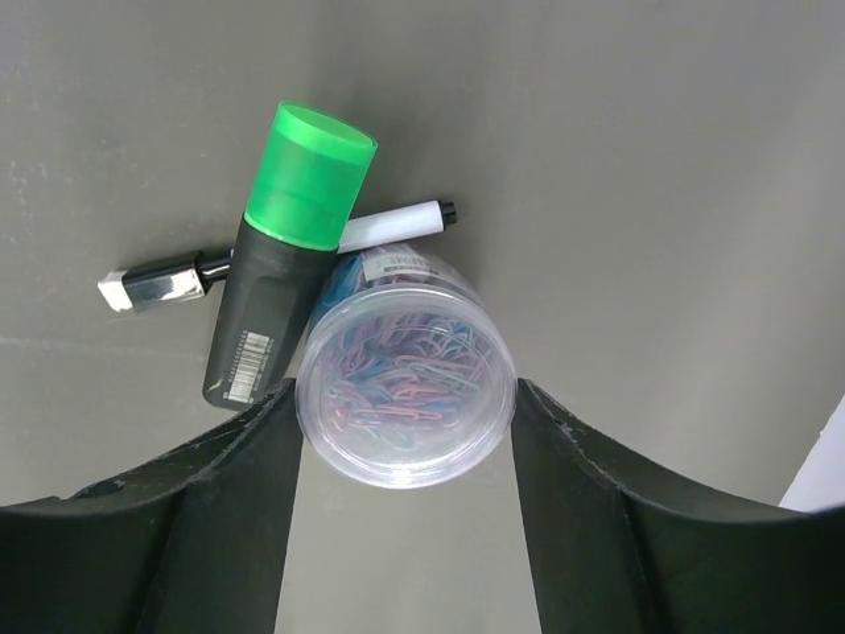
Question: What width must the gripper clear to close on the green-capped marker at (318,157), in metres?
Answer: Approx. 0.026 m

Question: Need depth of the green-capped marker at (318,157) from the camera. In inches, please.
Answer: Approx. 5.0 in

